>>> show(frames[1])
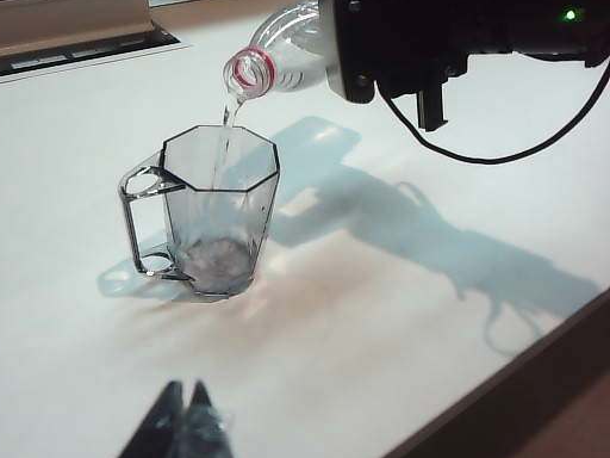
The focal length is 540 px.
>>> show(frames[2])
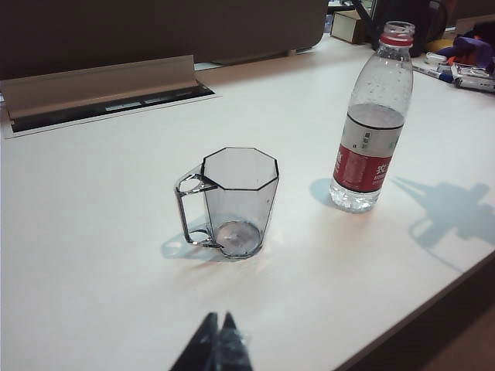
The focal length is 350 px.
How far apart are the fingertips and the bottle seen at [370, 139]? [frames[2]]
34.8 centimetres
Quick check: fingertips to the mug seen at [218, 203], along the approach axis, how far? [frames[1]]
22.3 centimetres
